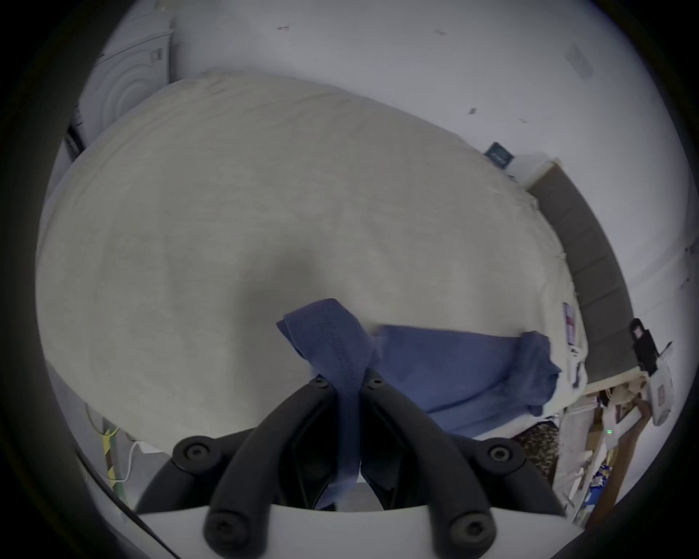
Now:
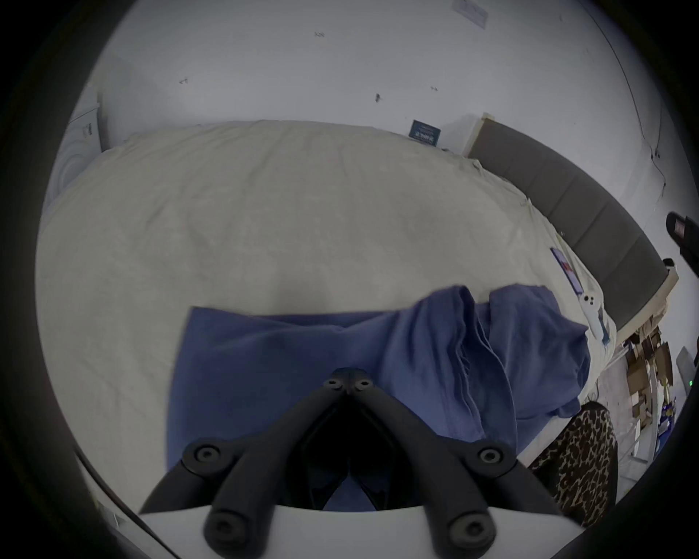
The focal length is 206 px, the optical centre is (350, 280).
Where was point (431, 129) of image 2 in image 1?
[507, 154]
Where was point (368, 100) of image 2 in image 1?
[463, 110]
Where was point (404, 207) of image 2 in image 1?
[489, 256]
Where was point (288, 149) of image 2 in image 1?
[414, 165]
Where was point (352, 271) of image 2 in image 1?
[467, 304]
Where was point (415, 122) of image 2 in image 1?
[495, 144]
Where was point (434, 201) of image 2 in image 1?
[504, 250]
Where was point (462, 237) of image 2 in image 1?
[514, 286]
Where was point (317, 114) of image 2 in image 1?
[413, 106]
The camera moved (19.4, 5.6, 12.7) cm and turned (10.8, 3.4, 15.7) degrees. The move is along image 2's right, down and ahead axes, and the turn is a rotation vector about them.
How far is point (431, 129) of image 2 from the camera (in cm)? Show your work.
Same point in image 1: (507, 154)
Lens distortion: too large to triangulate
Depth by eye ~ 87.1 cm
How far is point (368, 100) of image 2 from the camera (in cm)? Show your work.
Same point in image 1: (463, 110)
Lens distortion: too large to triangulate
Depth by eye ~ 74.2 cm
